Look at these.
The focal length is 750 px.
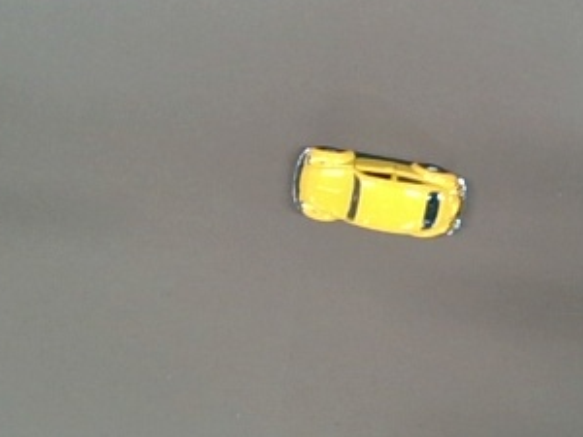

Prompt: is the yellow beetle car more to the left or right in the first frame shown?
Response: right

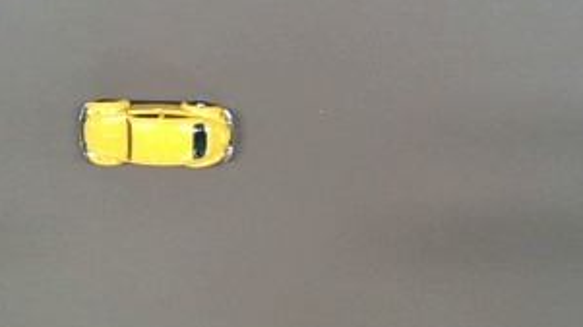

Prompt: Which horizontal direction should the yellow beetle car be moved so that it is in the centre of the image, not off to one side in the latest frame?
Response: right

